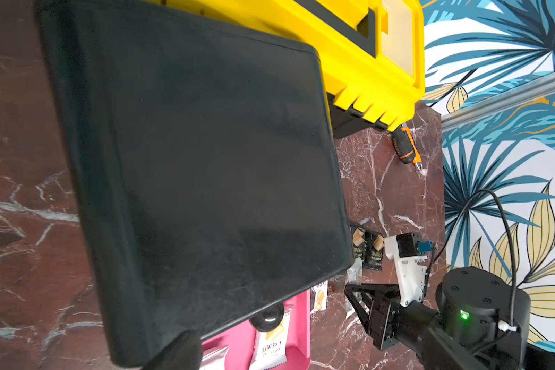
In the plane at right angles to the fingers, the tool must move to align with the packet @ 268,357 by 5.5 cm to the left and 21.7 cm down.
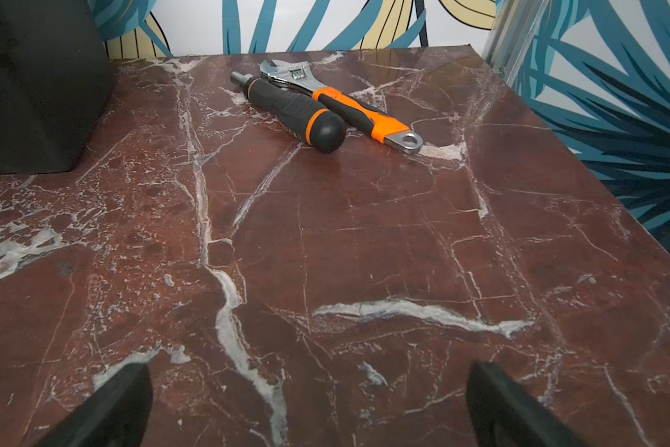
In the plane at right angles to the fingers, the tool must move to align with the black screwdriver by 0.2 cm to the left and 1.0 cm up.
